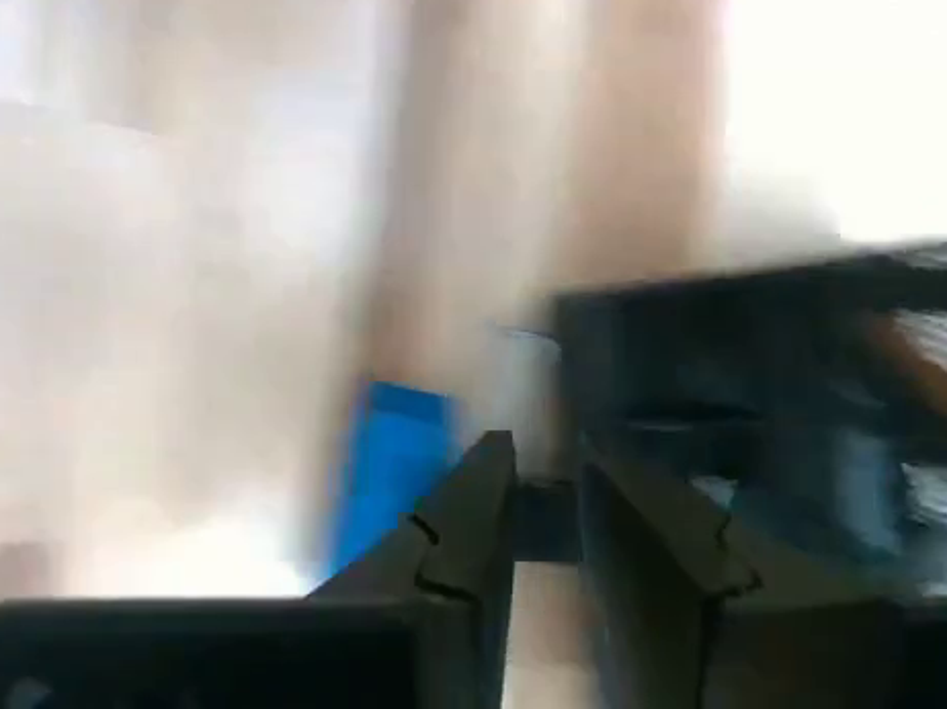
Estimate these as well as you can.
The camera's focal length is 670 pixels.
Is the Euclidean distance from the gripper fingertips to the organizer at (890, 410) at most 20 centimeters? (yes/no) yes
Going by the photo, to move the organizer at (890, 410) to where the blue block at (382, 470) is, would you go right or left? left
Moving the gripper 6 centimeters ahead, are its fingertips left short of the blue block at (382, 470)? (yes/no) no
